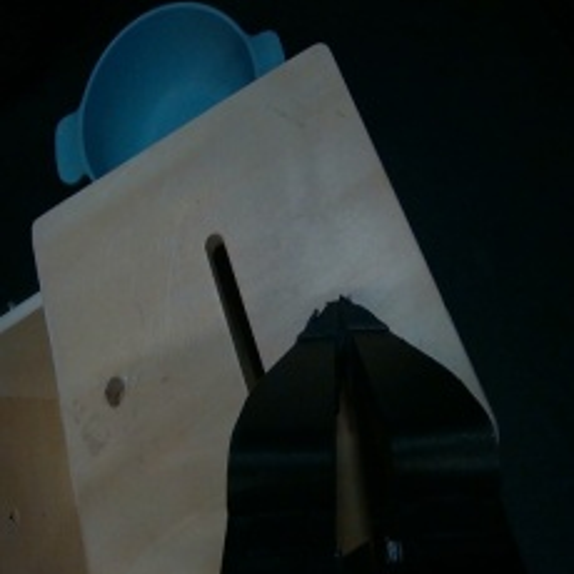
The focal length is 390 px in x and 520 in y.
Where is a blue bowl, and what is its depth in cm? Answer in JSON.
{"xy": [163, 86], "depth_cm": 28.8}
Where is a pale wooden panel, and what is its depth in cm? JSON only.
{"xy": [200, 385], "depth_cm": 14.9}
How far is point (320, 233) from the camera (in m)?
0.16
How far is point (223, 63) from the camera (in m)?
0.28
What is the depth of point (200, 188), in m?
0.17
